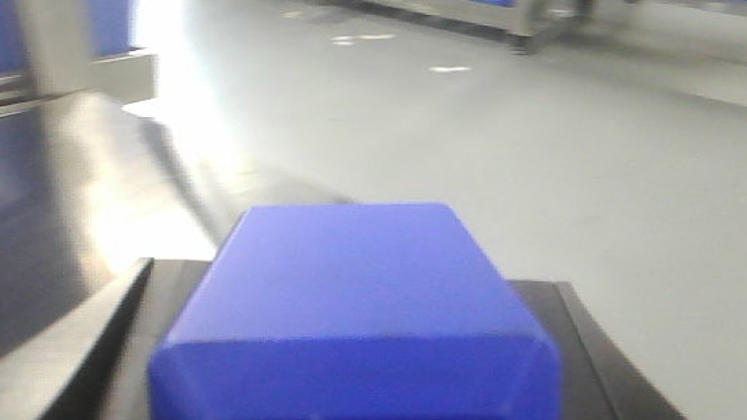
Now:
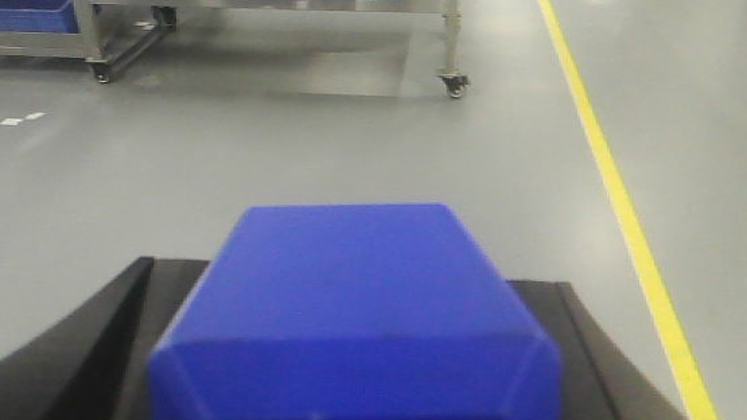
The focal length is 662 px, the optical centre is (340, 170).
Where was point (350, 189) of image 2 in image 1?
[505, 162]
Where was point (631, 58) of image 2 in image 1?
out of view
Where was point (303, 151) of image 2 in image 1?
[466, 126]
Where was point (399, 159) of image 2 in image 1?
[557, 143]
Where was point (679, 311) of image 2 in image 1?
out of view
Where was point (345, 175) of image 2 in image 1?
[502, 150]
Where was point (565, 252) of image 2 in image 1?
[714, 245]
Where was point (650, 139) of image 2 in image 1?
out of view
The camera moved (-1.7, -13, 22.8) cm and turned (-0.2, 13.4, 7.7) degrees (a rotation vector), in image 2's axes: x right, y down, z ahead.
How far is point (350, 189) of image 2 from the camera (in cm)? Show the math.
In image 1: (505, 162)
Lens distortion: small
With the camera's turn undone = (505, 162) rotated by (0.2, -13.4, -7.7) degrees = (345, 149)
Parallax in y = 149 − 189 = -40 px
Pixels from centre = 149 − 170 = -21 px
Depth = (focal length × move down − pixels from centre × move ahead) / parallax = (662 × (-13) − (-21) × 22.8) / (-40) = (-8606 − (-478.8)) / (-40) = -8127.2 / (-40) = 203.2 cm
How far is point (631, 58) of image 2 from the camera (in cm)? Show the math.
In image 1: out of view, so can't triangulate
Estimated depth ≈ 286.2 cm
